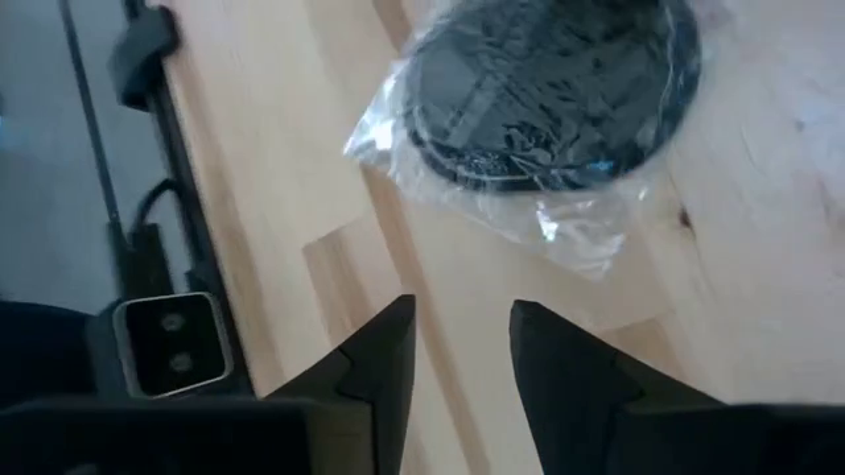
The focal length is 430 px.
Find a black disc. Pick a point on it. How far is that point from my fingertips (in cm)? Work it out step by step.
Where the fingertips would meet: pixel (464, 311), depth: about 10.9 cm
Black disc: pixel (552, 81), depth: about 13.9 cm
Ahead = object depth - fingertip depth = 13.9 - 10.9 = 3.0 cm
Right of the fingertips: about 3.2 cm
Down from the fingertips: about -7.0 cm
Total distance = sqrt(ahead^2 + right^2 + down^2) = sqrt(3.0^2 + 3.2^2 + (-7.0)^2) = 8.3 cm
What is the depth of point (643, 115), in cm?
12.9
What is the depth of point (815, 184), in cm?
11.3
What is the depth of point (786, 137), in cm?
11.6
